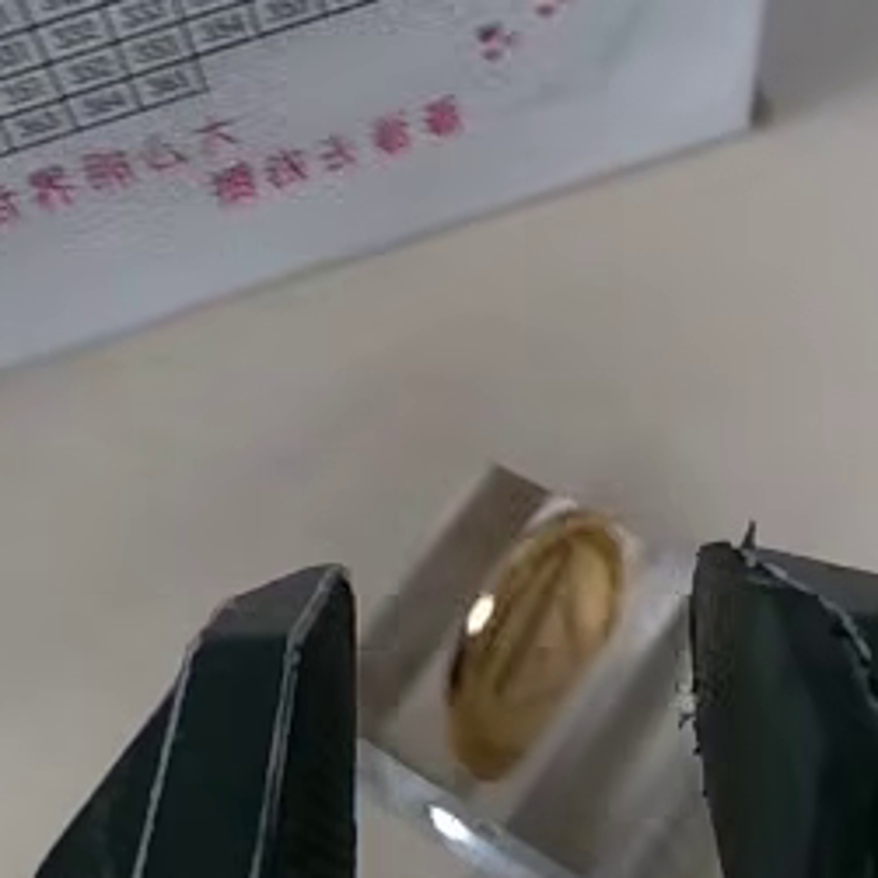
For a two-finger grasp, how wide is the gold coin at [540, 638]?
That'd be about 1 centimetre.

